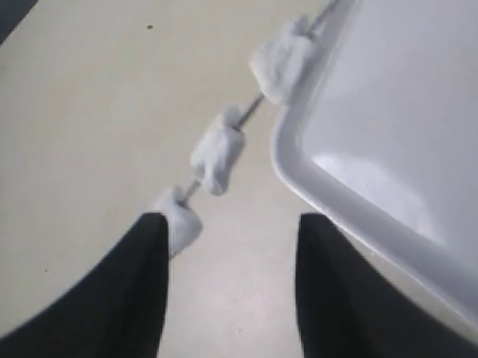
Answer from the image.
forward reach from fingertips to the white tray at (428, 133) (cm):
15
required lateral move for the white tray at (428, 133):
right
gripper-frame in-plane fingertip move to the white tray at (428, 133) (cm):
right by 10, then down by 3
